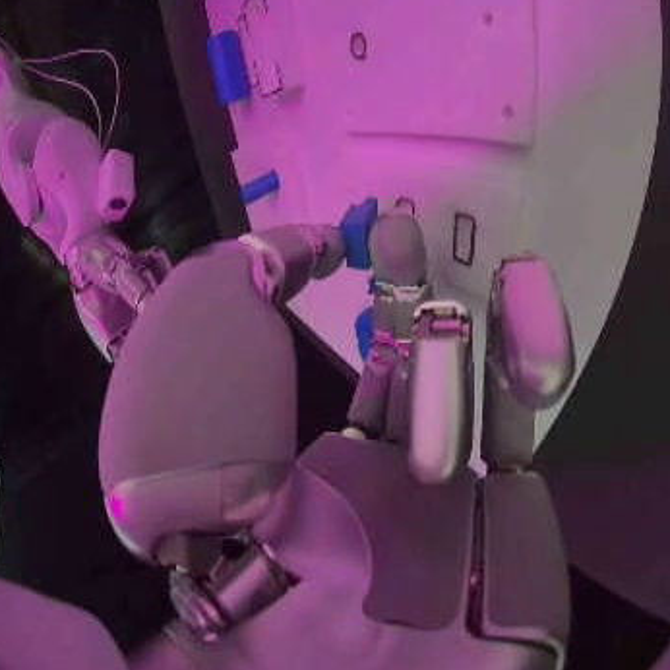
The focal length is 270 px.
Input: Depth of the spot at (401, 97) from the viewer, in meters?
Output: 0.106 m, roughly.
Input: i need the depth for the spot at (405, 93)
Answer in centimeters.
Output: It's 10.4 cm away.
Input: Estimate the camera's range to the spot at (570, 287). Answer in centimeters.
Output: About 9.2 cm.
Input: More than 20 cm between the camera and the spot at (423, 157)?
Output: No.
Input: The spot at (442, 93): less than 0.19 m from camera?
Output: Yes.
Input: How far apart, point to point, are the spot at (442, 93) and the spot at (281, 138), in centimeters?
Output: Best guess: 16.8 cm.
